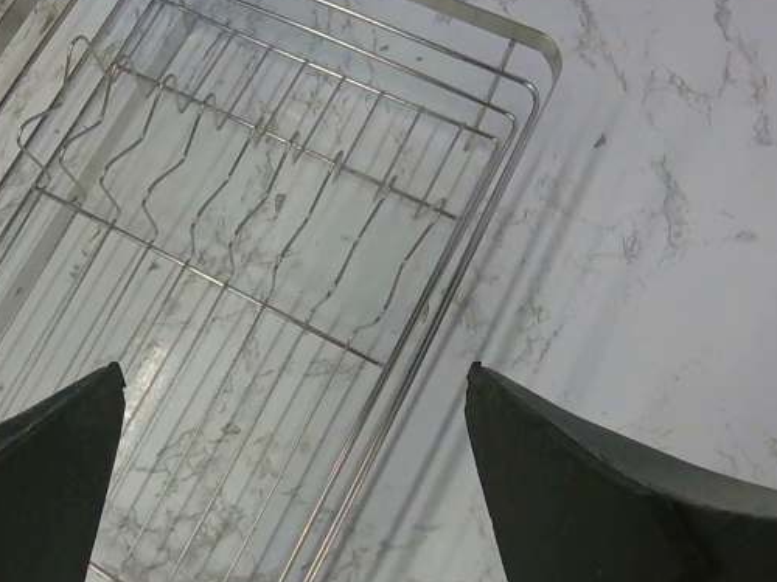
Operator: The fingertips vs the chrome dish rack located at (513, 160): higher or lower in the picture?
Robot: Lower.
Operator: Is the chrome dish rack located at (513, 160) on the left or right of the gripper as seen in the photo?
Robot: Right.
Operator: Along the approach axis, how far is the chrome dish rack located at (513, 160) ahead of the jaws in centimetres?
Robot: Approximately 20.4 cm.
